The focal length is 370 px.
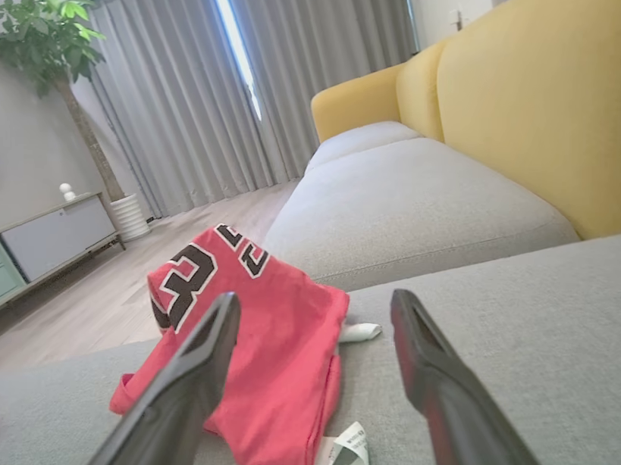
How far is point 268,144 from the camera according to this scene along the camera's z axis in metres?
3.669

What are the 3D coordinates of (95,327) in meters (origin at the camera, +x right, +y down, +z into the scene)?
(-0.947, 0.417, 1.598)

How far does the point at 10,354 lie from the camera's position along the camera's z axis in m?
1.599

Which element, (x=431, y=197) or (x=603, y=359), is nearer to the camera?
(x=603, y=359)

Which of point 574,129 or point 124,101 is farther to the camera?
point 124,101

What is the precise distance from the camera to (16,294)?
2.010 m

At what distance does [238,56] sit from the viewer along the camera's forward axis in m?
3.462

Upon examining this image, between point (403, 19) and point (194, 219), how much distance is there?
95.27 inches

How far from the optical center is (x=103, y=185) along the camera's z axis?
10.812 feet

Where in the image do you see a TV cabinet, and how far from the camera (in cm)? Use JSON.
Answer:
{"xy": [0, 258], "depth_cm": 198.5}

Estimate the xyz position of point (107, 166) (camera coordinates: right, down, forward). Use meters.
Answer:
(-1.701, -0.552, 3.190)

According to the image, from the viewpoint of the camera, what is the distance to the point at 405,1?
3207mm

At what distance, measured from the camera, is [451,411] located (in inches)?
2.66

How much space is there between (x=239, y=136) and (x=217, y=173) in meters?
0.419

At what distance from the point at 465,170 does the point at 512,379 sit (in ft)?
2.274

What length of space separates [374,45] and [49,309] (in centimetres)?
312.2

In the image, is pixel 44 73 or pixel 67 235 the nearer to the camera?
pixel 67 235

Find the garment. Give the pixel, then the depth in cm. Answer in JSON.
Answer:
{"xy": [258, 349], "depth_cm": 26.7}

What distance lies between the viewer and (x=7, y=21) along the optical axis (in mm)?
2755
